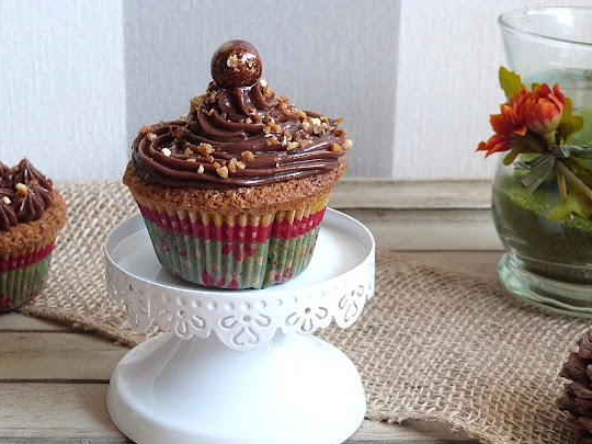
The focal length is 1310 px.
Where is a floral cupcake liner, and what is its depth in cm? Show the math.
Location: (234, 243)
Opposite edges: (152, 241), (312, 246)
Apparent span = √((312 - 152)² + (246 - 241)²) = 160 px
Physical span ≈ 5.6 cm
Depth = focal length × physical span / apparent span = 1310 × 5.6 / 160 = 45.8 cm
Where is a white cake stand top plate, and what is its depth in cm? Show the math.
Location: (247, 307)
Opposite edges: (109, 292), (372, 285)
Apparent span = √((372 - 109)² + (292 - 285)²) = 263 px
Physical span ≈ 9.2 cm
Depth = focal length × physical span / apparent span = 1310 × 9.2 / 263 = 45.8 cm
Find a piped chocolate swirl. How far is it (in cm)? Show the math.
Location: (239, 133)
Opposite edges: (134, 141), (340, 122)
Apparent span = √((340 - 134)² + (141 - 122)²) = 207 px
Physical span ≈ 7.1 cm
Depth = focal length × physical span / apparent span = 1310 × 7.1 / 207 = 44.9 cm
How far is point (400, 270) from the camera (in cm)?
61.6
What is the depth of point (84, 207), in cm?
64.2
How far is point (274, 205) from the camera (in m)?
0.445
